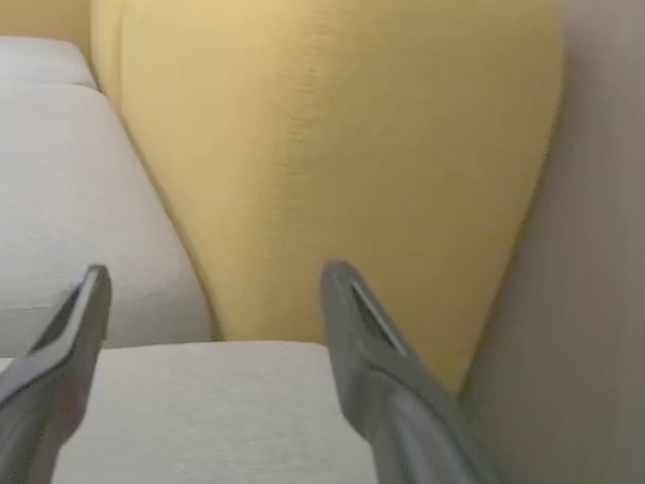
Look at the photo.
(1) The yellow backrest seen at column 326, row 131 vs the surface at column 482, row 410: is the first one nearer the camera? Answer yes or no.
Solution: Yes.
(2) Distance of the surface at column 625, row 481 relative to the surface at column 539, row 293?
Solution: 19.2 centimetres.
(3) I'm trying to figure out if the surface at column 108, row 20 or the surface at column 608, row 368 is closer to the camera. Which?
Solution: The surface at column 608, row 368.
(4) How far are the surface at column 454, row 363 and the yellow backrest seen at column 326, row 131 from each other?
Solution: 34.5 centimetres.
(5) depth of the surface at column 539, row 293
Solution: 63.0 centimetres.
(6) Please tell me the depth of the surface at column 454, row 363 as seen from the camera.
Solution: 66.8 centimetres.
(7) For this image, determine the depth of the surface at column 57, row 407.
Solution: 7.5 centimetres.
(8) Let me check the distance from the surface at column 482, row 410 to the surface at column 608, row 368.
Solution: 18.9 centimetres.
